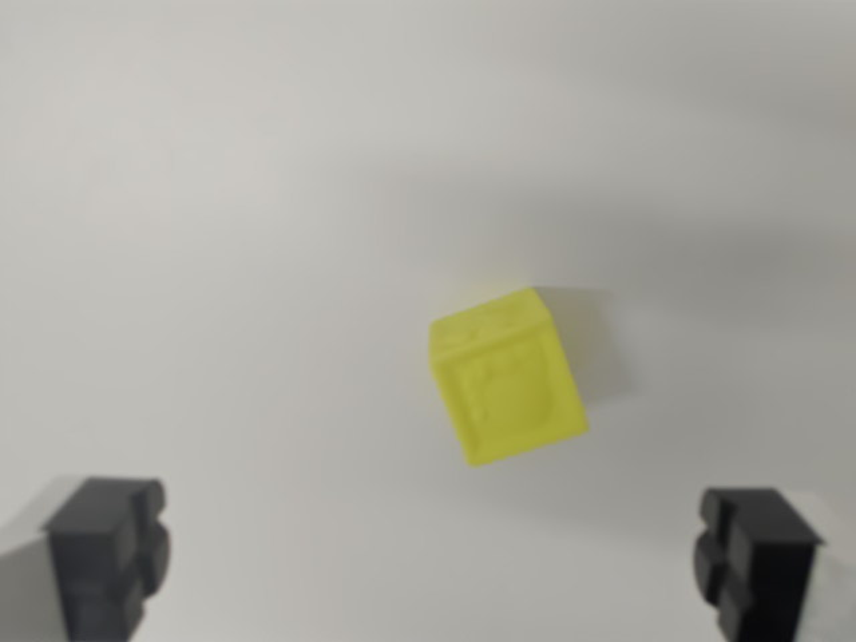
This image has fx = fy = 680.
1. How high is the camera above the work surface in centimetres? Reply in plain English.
The camera is at 31.5 cm.
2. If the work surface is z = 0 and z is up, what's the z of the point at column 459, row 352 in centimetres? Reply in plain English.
Its height is 4.7 cm.
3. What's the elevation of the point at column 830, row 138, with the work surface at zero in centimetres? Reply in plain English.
Its height is 0.0 cm.
